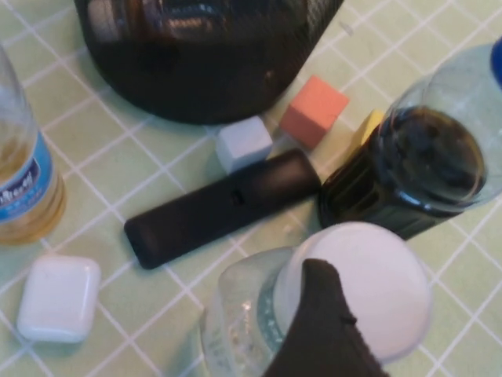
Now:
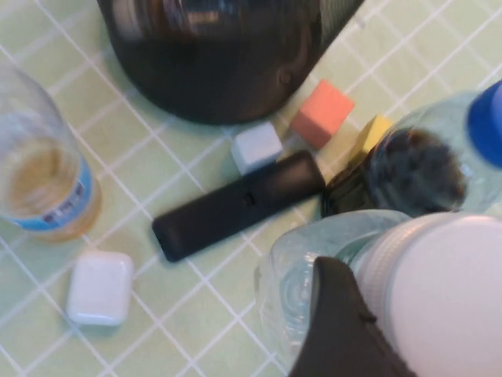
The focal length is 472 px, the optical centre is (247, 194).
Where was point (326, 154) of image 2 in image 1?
[320, 154]
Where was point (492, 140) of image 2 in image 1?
out of view
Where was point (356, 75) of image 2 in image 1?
[347, 78]
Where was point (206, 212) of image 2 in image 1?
[187, 212]
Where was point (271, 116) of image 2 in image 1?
[258, 115]
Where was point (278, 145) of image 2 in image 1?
[267, 140]
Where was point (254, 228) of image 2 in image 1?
[241, 234]
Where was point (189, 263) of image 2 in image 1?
[168, 271]
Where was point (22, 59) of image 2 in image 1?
out of view
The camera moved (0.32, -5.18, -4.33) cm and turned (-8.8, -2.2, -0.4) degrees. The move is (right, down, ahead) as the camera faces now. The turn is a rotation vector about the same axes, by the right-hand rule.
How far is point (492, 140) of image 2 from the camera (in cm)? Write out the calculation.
Same point in image 1: out of view, so can't triangulate
Depth by eye ≈ 20.5 cm
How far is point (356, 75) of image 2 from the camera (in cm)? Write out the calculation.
Same point in image 1: (347, 78)
Lens distortion: small
Corrected for the turn = (347, 78) rotated by (8.8, 2.2, 0.4) degrees = (373, -3)
Parallax in y = -3 - 75 = -78 px
Pixels from centre = -3 - 194 = -197 px
Depth = (focal length · move down - pixels from centre · move ahead) / parallax = (472 · (-5.18) - (-197) · (-4.33)) / (-78) = (-2444.96 - 853.01) / (-78) = -3297.97 / (-78) = 42.3 cm
